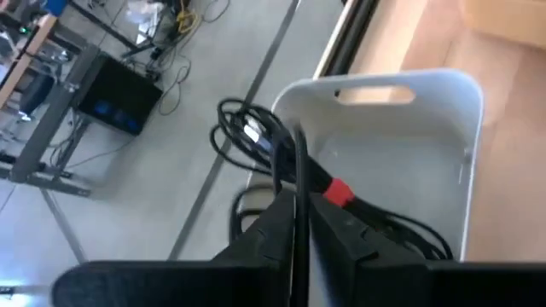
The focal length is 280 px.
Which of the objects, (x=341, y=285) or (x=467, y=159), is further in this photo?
(x=467, y=159)

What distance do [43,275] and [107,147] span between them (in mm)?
1136

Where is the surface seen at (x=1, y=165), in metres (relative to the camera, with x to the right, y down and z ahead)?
(-1.979, 0.066, 1.979)

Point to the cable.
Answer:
(264, 141)

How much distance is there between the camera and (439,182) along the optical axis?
0.198 m

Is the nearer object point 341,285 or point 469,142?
point 341,285

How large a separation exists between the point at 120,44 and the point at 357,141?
319.8 centimetres

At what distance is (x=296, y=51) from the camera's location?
61.11 inches

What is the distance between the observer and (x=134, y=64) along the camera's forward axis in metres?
2.512

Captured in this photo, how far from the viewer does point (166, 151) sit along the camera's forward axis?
1929 millimetres

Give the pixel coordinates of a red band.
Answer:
[339, 192]

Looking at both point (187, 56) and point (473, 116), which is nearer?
point (473, 116)

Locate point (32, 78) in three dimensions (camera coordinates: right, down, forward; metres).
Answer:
(-1.888, -0.606, 2.129)

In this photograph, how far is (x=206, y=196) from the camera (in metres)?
1.544

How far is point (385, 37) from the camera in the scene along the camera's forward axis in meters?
0.271

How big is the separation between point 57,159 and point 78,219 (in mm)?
530

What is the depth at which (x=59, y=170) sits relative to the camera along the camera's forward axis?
2.164 m

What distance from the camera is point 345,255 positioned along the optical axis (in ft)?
0.210

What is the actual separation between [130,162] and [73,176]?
89.8 centimetres
